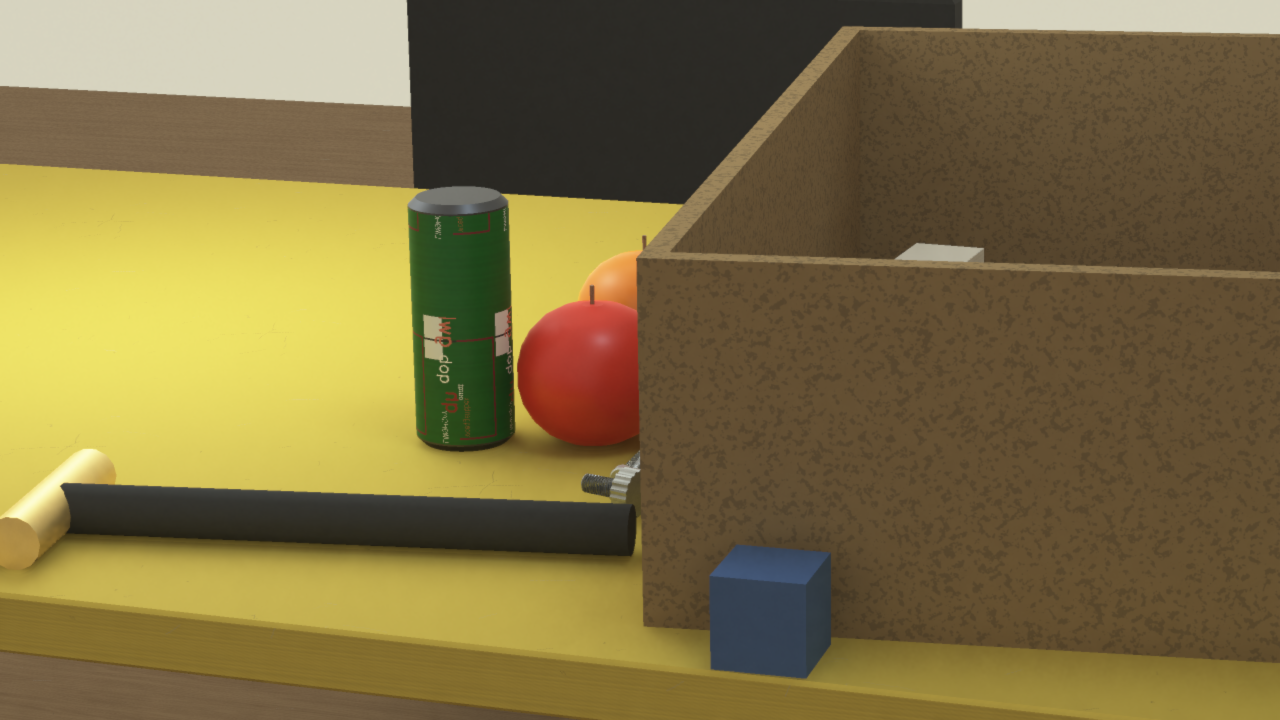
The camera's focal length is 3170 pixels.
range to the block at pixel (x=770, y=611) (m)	1.35
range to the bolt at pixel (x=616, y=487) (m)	1.56
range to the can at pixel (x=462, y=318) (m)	1.65
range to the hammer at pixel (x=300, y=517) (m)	1.52
